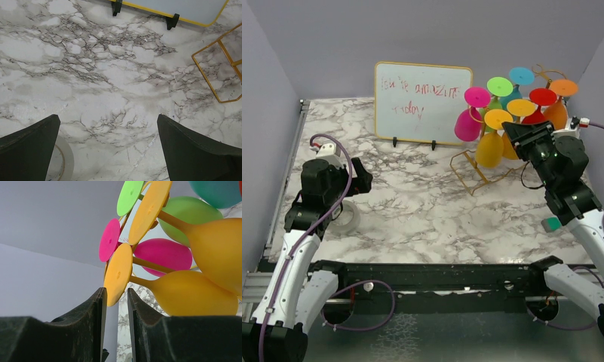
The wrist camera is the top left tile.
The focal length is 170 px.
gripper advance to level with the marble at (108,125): 3.6 in.
